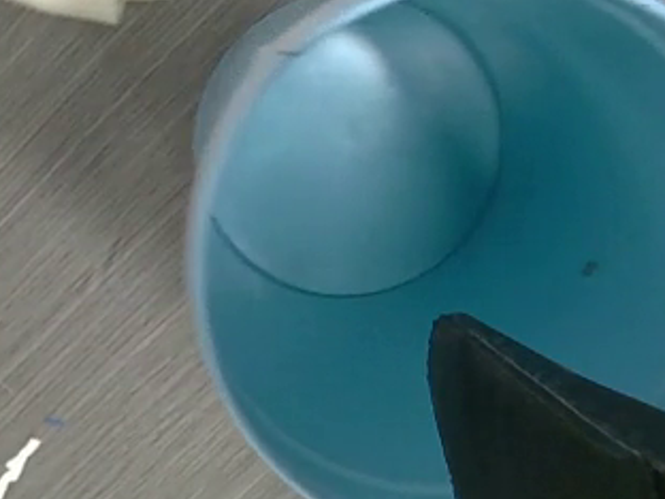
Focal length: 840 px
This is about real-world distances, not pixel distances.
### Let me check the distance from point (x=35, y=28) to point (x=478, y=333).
Approx. 8.0 inches

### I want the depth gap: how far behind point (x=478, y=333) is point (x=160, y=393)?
Approx. 6.9 inches

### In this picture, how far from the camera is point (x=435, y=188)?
Approx. 11.7 inches

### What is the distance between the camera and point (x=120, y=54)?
Approx. 10.9 inches

